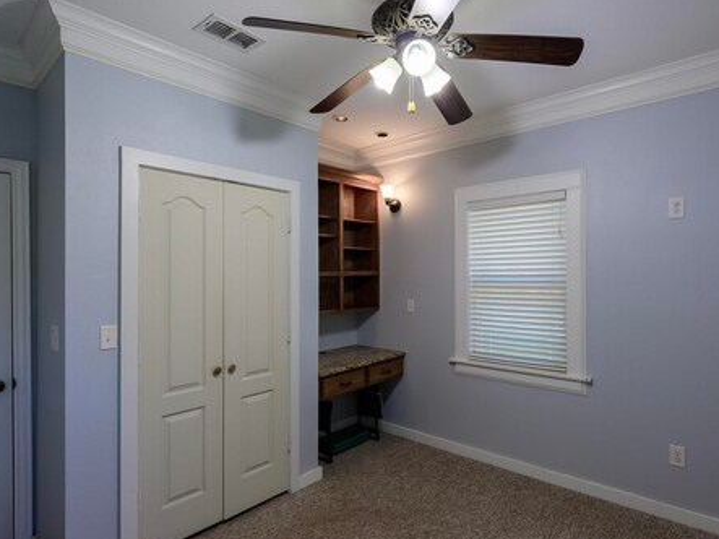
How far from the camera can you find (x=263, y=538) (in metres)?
2.52

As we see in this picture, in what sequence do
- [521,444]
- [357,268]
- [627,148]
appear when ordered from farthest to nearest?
1. [357,268]
2. [521,444]
3. [627,148]

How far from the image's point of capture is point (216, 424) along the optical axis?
2643mm

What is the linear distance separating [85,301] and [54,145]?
2.54ft

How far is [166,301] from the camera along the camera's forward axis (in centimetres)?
243

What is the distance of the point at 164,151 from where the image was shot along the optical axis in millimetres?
2411

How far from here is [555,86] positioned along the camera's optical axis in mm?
2668

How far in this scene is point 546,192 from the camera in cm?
294

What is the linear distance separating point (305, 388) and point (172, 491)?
0.95 meters

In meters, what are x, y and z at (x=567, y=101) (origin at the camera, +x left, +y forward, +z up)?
(-1.37, 2.77, 1.10)

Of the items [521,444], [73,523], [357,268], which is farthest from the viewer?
[357,268]

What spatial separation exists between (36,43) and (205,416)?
2.06m

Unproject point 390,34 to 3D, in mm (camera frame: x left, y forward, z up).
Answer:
(-126, 1673, 900)

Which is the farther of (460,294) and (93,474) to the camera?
(460,294)

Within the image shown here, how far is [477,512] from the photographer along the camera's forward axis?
105 inches

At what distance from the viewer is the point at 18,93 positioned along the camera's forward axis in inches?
97.6

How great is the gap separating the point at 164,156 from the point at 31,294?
3.34 ft

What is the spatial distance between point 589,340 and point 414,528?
1.57m

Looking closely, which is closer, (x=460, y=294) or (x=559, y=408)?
(x=559, y=408)

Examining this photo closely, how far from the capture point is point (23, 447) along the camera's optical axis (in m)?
2.49

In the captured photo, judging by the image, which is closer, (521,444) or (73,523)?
(73,523)

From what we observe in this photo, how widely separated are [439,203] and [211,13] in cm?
213

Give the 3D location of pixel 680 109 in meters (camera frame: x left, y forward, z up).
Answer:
(-1.85, 2.37, 0.92)
